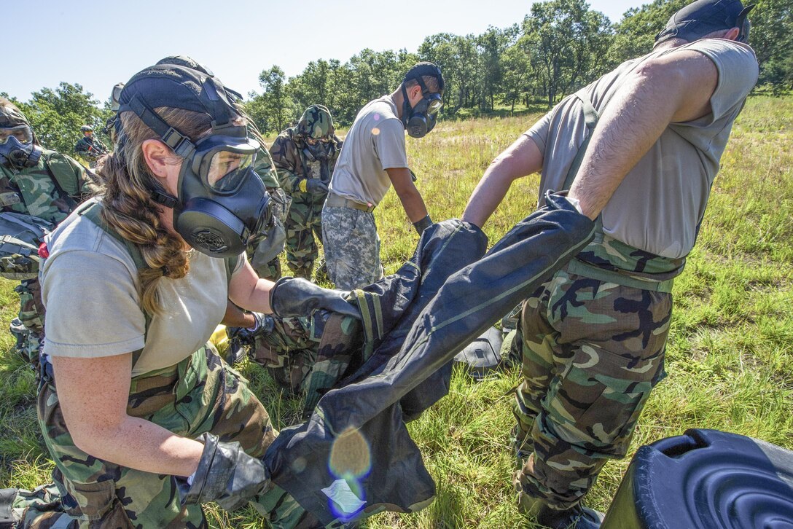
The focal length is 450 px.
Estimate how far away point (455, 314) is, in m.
0.692
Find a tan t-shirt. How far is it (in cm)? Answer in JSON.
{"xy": [668, 161], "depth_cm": 87.7}
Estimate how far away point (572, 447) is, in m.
1.007
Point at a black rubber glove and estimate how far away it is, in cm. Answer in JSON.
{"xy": [224, 476], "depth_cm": 75.6}
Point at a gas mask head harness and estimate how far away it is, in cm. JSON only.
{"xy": [206, 160], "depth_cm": 74.0}
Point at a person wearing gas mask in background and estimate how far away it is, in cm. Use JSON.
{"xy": [376, 175], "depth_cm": 181.9}
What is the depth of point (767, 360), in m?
1.618
